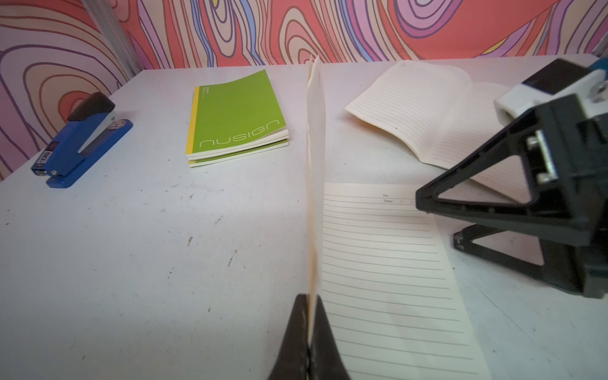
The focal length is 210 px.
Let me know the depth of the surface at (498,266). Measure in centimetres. Its depth is about 20.2 cm.
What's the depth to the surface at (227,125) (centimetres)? Close to 33.4 cm.
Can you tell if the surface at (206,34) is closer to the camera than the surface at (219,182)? No
